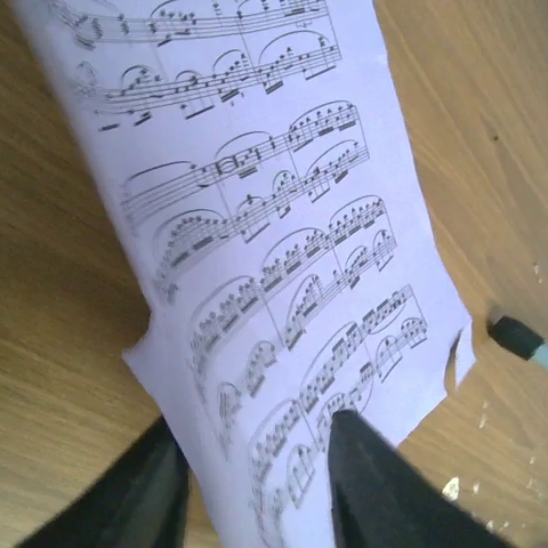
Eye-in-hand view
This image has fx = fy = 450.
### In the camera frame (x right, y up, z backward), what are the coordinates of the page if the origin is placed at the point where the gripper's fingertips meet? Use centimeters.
[-0.7, 8.9, -6.7]

